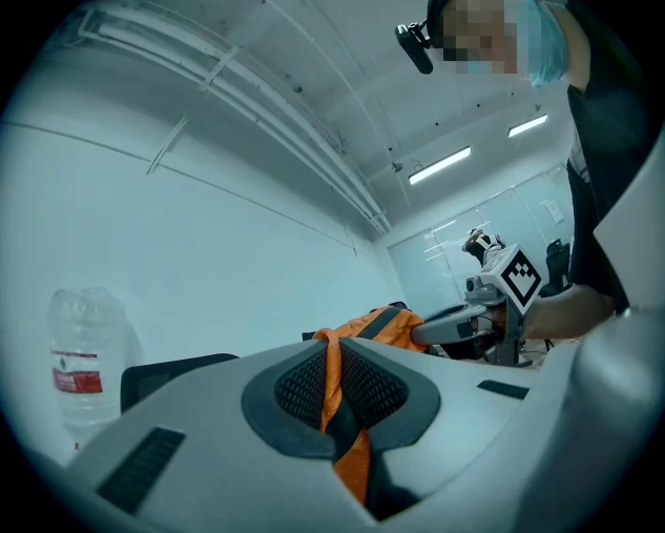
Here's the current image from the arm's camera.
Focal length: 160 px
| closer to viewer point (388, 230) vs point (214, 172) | Point (214, 172). |
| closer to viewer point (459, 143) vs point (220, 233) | Point (220, 233). |
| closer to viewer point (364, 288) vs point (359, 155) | Point (364, 288). |
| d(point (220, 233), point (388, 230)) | 11ft. |
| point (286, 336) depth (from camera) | 3ft. |
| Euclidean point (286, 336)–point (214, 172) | 4ft. |
